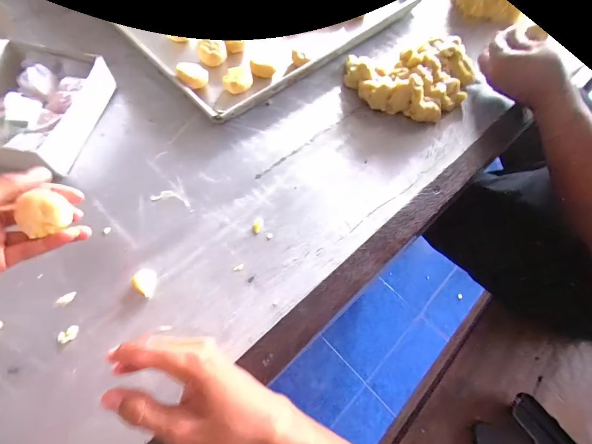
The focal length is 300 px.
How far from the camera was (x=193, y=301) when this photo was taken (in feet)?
1.021

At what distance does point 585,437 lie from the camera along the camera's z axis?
0.481 meters

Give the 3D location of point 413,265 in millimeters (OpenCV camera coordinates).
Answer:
(427, 160, 1087)

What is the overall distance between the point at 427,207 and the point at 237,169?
0.798 ft

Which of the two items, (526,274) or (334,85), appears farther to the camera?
(526,274)

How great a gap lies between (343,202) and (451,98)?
253 mm

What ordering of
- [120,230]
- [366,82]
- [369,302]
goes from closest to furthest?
[120,230] < [366,82] < [369,302]

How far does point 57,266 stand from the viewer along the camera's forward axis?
1.043 feet

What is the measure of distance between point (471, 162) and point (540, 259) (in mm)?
280

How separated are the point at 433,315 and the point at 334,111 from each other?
0.855 metres

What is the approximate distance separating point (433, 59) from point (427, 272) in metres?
0.801

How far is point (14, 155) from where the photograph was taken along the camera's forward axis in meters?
0.379

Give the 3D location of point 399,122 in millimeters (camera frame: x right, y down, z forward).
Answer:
(154, -149, 446)

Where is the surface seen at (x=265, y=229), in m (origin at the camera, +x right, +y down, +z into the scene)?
(-0.035, 0.008, 0.350)

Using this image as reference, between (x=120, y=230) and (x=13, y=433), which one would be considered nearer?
(x=13, y=433)

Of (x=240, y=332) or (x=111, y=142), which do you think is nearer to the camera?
(x=240, y=332)

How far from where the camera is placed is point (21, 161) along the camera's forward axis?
385mm

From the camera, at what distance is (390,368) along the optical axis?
954 millimetres

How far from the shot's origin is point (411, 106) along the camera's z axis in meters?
0.435

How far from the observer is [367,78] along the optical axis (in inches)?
17.13

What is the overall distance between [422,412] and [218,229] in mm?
458

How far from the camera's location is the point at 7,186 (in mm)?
223

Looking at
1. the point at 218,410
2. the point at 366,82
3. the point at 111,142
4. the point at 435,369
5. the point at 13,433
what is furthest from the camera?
the point at 435,369
